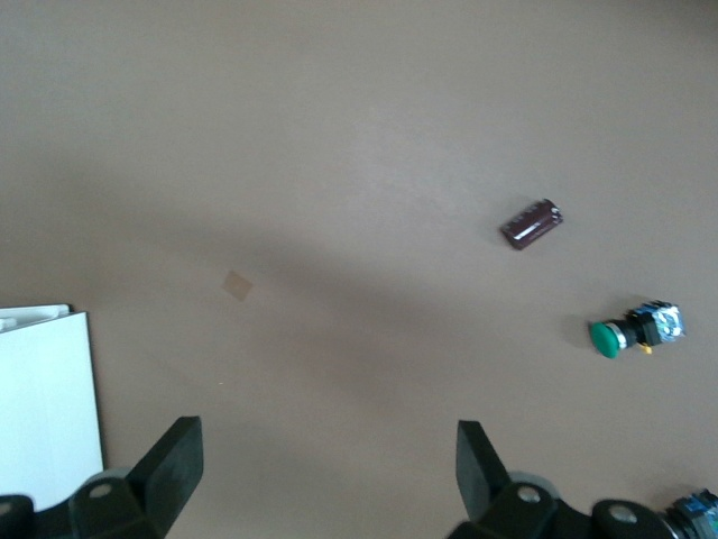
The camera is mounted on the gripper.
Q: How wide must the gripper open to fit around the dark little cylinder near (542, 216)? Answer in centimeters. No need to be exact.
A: Around 3 cm.
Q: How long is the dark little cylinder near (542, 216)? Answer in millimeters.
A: Around 55 mm.
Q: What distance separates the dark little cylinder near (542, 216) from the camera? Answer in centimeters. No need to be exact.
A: Around 42 cm.
